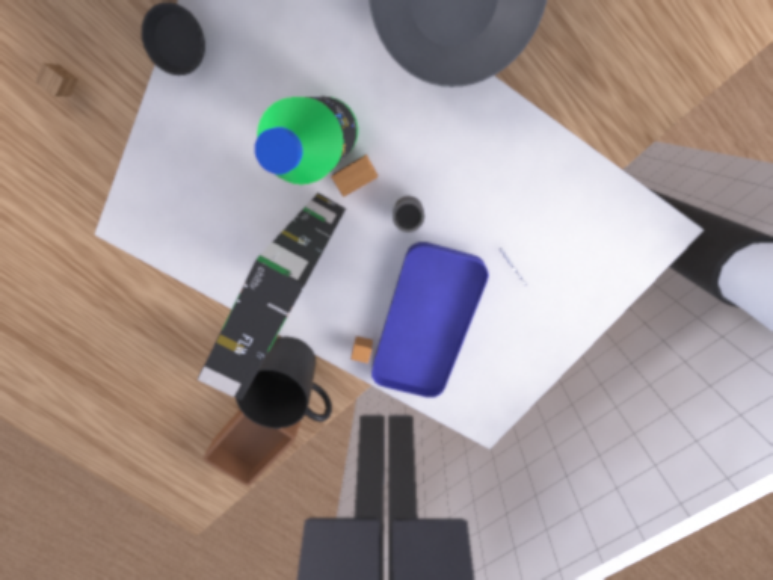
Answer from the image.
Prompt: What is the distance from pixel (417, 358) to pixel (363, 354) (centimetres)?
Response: Approximately 7.8 cm.

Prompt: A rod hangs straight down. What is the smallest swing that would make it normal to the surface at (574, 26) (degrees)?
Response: Approximately 0 deg.

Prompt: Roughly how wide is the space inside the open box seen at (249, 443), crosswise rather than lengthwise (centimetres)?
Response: Approximately 7.4 cm.

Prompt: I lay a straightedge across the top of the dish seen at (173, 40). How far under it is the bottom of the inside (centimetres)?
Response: Approximately 1.1 cm.

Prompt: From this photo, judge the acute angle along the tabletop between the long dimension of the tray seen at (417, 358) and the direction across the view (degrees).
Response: Approximately 75 deg.

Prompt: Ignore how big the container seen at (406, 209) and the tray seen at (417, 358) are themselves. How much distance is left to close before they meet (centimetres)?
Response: Approximately 2.2 cm.

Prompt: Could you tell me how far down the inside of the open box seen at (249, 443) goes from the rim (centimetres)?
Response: Approximately 3.2 cm.

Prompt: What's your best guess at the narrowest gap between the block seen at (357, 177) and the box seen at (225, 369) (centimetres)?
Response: Approximately 1.5 cm.

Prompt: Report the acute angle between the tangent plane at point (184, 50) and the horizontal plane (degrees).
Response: Approximately 0 deg.

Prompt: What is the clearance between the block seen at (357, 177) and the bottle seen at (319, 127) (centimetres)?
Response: Approximately 0.9 cm.

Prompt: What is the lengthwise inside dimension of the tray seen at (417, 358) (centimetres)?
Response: Approximately 20.6 cm.

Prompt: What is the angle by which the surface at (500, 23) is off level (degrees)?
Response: Approximately 37 deg.

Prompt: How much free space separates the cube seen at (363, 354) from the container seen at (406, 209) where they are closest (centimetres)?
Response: Approximately 16.4 cm.

